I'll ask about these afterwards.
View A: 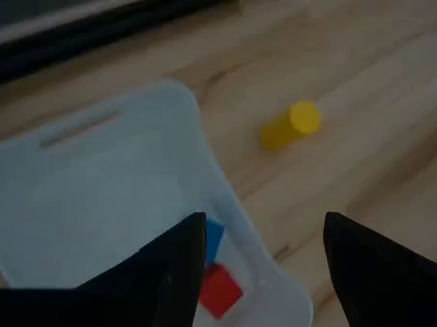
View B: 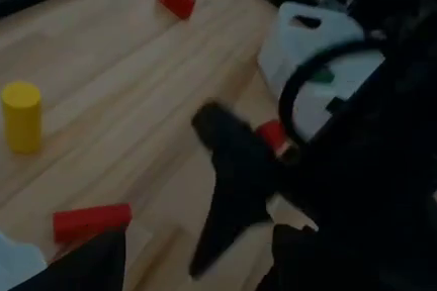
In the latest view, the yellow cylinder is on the left.
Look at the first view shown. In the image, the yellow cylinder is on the right.
